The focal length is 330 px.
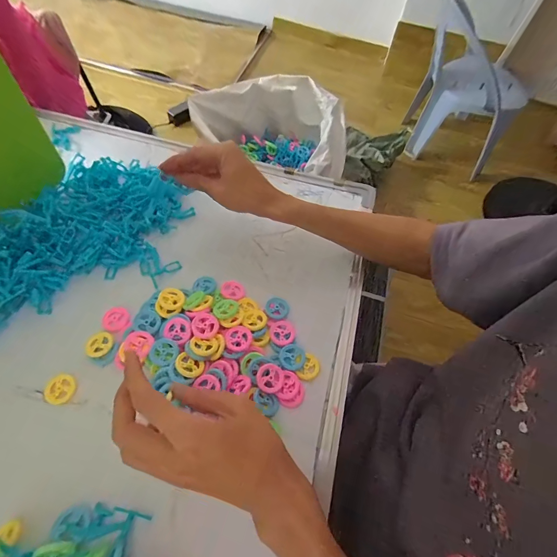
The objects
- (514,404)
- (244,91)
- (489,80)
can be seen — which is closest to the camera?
(514,404)

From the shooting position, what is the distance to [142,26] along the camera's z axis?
5.390 ft

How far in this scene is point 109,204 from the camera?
0.443 metres

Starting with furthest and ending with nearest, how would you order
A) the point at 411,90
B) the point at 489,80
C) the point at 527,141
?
1. the point at 411,90
2. the point at 527,141
3. the point at 489,80

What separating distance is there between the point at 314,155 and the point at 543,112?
1398 mm

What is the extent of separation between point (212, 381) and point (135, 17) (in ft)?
6.755

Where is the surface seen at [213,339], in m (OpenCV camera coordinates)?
(-0.072, 0.068, 0.364)

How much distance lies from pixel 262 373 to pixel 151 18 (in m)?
2.021

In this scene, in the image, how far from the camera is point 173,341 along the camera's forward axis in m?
0.358

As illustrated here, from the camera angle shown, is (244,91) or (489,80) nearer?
(244,91)

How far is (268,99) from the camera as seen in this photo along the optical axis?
0.750 meters

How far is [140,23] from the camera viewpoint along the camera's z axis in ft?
5.413

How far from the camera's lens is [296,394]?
351mm

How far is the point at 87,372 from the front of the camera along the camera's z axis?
35.0 cm

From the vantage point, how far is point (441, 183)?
1.275 meters

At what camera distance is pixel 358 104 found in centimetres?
164.3

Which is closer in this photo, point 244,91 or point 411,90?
point 244,91

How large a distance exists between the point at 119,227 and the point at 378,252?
339 mm

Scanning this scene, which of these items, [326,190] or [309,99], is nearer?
[326,190]

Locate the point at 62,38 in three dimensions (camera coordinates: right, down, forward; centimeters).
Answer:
(-52.8, -58.8, 80.1)

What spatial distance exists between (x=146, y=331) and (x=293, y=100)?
638 mm

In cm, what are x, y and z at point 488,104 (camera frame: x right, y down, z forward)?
(70.9, -58.8, 110.5)

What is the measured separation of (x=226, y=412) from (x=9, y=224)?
0.347m
